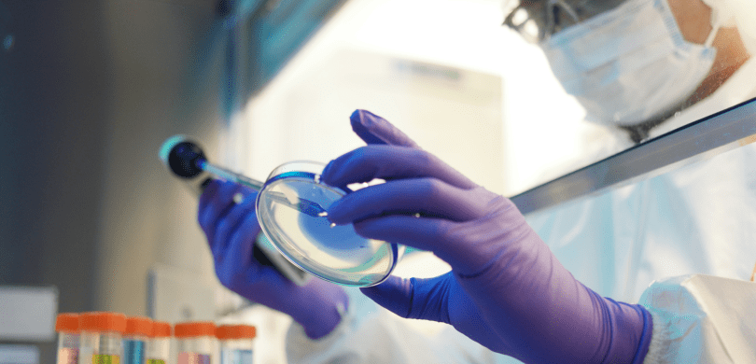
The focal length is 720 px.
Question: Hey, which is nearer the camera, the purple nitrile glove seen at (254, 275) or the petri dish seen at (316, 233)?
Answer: the petri dish

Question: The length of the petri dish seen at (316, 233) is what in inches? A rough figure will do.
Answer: 3 inches

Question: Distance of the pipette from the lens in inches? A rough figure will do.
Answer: 24 inches

